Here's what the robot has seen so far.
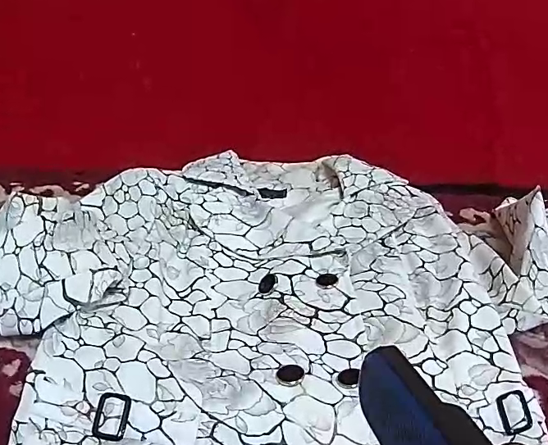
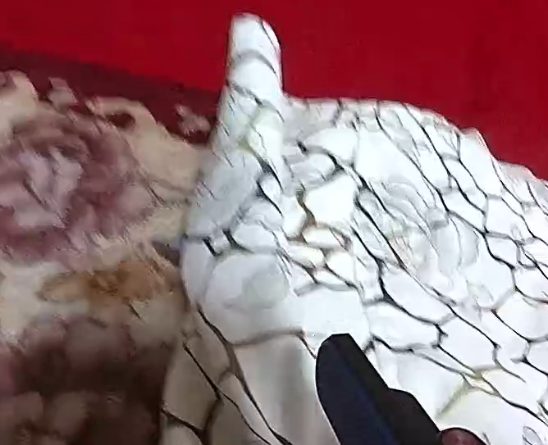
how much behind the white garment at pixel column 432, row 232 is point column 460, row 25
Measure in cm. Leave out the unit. 16.7
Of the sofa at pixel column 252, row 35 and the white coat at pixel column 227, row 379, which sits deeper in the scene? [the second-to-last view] sofa
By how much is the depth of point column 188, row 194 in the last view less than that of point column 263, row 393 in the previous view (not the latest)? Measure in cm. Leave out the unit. 11.0
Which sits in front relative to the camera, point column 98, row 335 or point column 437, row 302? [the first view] point column 98, row 335
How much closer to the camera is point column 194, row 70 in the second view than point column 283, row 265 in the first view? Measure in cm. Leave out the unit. 13.3
